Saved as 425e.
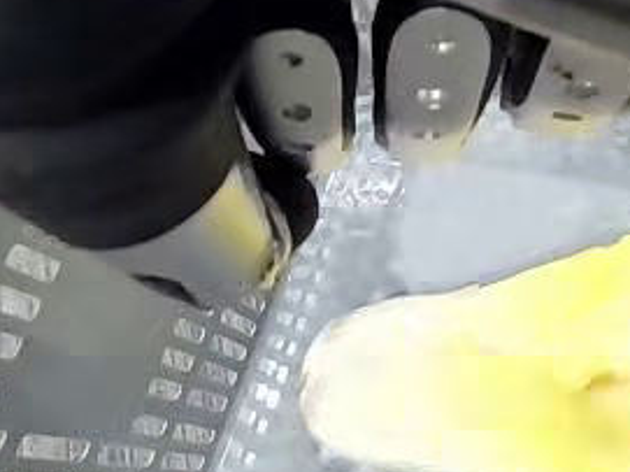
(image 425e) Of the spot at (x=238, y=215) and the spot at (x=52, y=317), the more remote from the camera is the spot at (x=52, y=317).
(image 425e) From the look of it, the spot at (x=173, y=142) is 0.067 metres from the camera.
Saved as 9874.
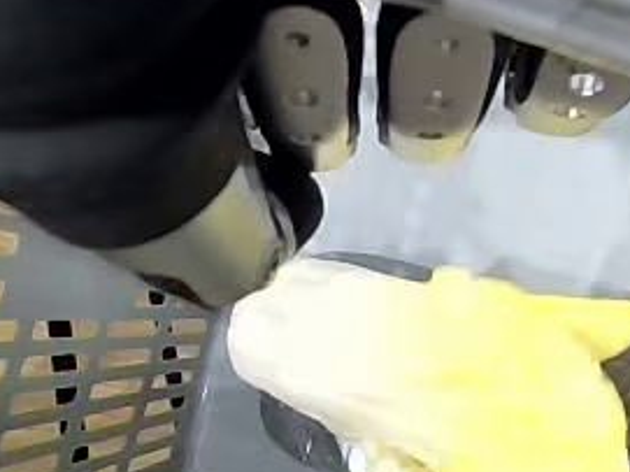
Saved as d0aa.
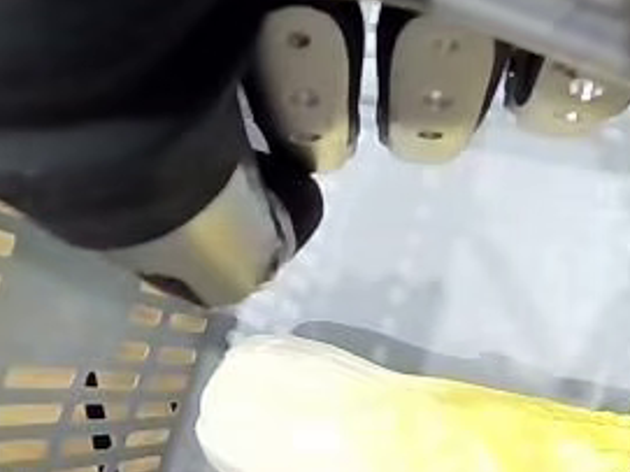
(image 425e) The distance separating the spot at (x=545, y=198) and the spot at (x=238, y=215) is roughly 0.289 metres.
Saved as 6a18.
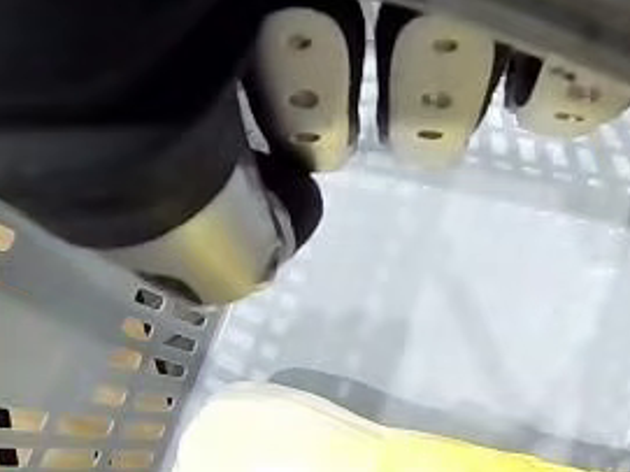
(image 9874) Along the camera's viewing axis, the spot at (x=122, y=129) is 0.062 metres out.
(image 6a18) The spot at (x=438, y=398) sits 0.334 metres from the camera.
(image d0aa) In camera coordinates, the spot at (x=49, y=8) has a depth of 0.050 metres.
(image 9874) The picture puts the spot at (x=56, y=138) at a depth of 0.061 metres.
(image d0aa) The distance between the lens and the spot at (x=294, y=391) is 0.303 metres.
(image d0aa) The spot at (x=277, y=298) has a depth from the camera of 0.370 metres.
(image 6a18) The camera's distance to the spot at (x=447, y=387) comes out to 0.334 metres.
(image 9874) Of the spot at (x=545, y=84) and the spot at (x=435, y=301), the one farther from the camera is the spot at (x=435, y=301).
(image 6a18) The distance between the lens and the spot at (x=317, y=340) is 0.357 metres.
